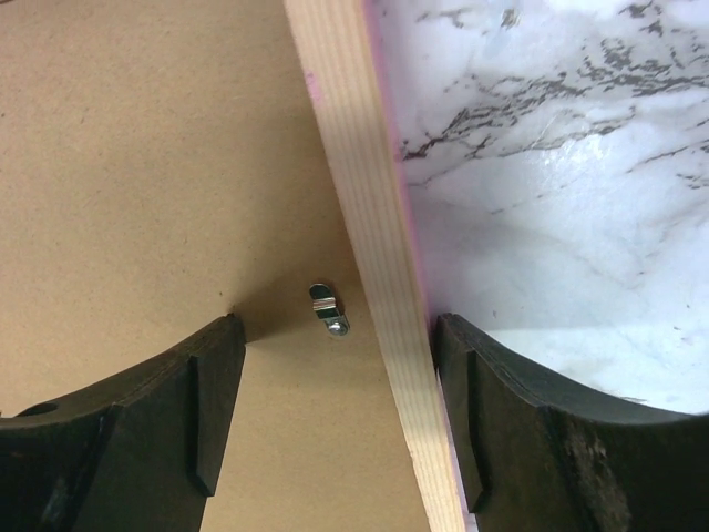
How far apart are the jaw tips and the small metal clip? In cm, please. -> About 0.9 cm.
